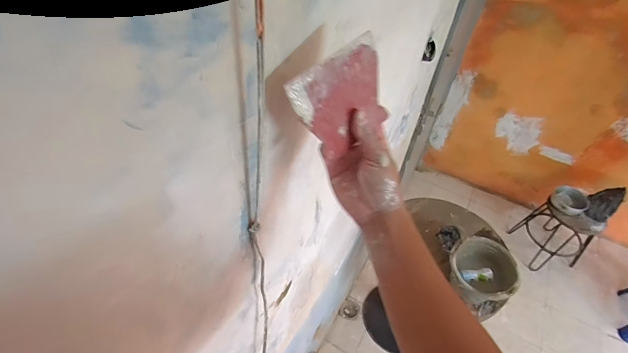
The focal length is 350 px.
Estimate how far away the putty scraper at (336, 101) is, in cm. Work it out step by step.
Edge pixels: (292, 108), (377, 55)
Real size ≈ 11.1 cm
Size in pixels = √((377 − 292)² + (108 − 55)²) = 100 px
Depth = focal length × real size ÷ size in pixels = 350 × 11.1 ÷ 100 = 38.9 cm
